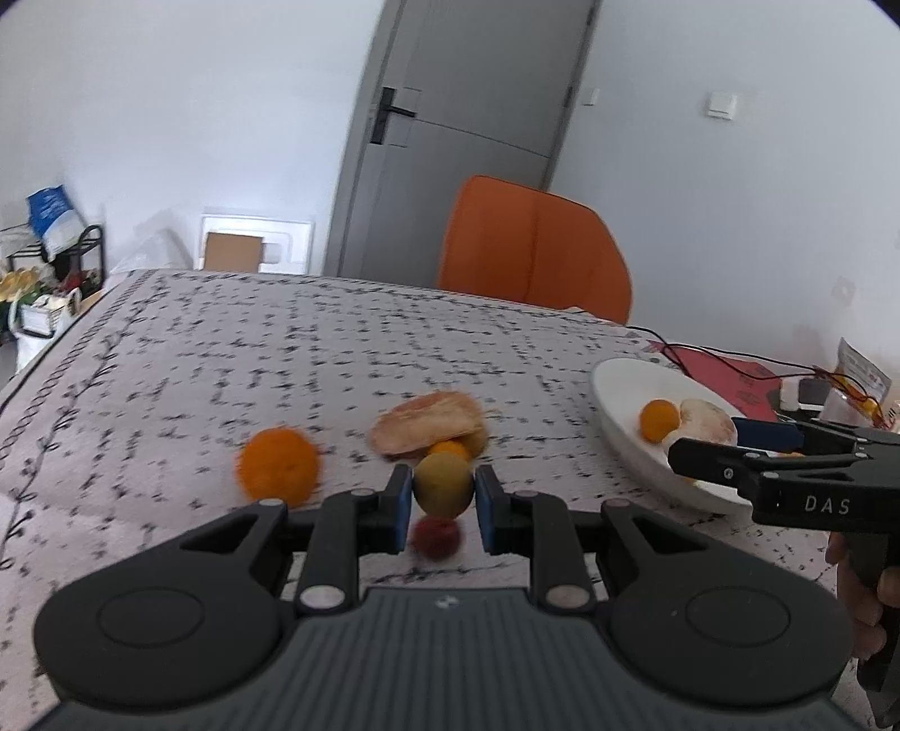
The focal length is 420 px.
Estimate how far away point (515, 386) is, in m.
0.354
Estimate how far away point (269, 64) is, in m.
1.127
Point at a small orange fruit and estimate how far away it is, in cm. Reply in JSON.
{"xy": [279, 463], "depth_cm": 17.7}
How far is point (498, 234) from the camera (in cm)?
75.0
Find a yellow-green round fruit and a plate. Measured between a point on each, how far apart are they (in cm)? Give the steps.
Yellow-green round fruit: at (442, 481), depth ≈ 13.9 cm
Plate: at (623, 384), depth ≈ 36.6 cm
Gap across the image ≈ 16.8 cm
Depth gap = 36.6 - 13.9 = 22.7 cm
Straight-line distance = √(gap across the image² + depth gap²) = √(16.8² + 22.7²) = 28.2 cm
